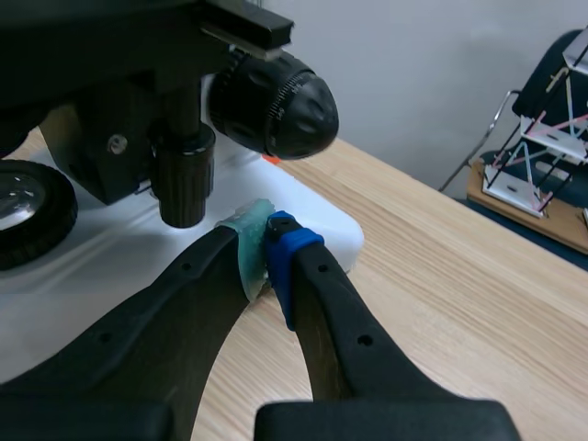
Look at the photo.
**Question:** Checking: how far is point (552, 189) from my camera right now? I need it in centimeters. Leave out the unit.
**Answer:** 94.3

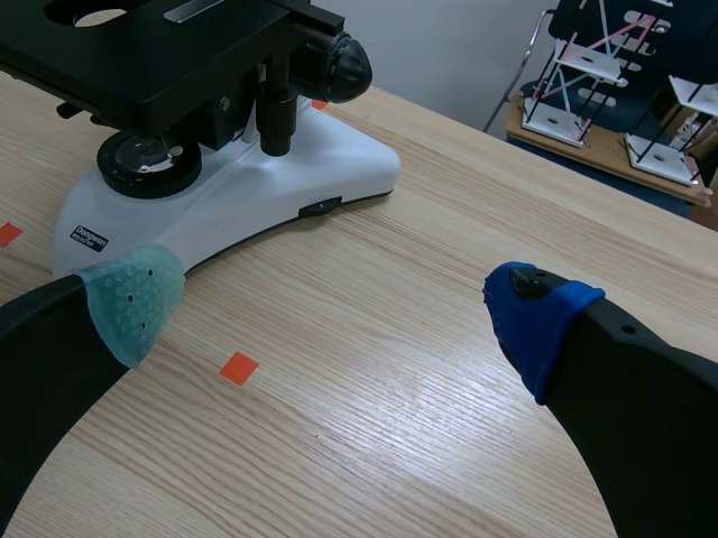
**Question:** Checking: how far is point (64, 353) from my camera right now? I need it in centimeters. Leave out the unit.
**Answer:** 8.4

